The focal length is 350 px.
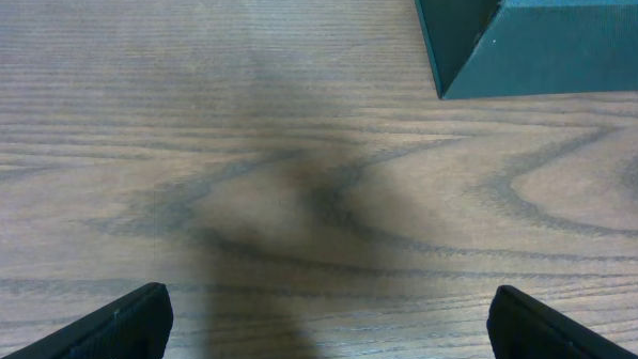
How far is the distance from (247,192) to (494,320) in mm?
148

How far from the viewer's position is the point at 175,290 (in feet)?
0.608

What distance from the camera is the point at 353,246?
0.197 m

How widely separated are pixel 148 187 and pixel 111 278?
2.06 inches

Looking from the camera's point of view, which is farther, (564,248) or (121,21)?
(121,21)

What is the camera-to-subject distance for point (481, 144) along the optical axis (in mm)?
223

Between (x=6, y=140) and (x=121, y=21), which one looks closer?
(x=6, y=140)

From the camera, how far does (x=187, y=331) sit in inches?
7.03

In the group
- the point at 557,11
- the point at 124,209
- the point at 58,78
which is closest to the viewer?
the point at 557,11

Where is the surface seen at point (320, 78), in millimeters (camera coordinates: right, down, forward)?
(1, -68, 235)

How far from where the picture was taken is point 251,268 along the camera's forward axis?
0.625ft

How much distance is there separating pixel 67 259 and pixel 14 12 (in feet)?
0.601

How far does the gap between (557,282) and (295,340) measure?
0.497 ft

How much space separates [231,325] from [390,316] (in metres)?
0.084

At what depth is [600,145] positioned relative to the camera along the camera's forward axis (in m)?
0.226

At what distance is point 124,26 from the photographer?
243mm

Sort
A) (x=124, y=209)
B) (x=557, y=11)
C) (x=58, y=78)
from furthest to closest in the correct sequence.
(x=58, y=78) → (x=124, y=209) → (x=557, y=11)

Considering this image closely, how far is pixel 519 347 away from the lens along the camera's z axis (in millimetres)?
79

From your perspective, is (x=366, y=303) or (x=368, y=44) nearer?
(x=366, y=303)

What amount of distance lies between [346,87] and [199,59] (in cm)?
10.2

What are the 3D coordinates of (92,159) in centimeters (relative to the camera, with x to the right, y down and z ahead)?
(-13.5, -1.2, 20.8)

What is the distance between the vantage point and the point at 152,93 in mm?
226

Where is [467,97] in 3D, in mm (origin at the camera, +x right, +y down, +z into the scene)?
(101, -56, 233)
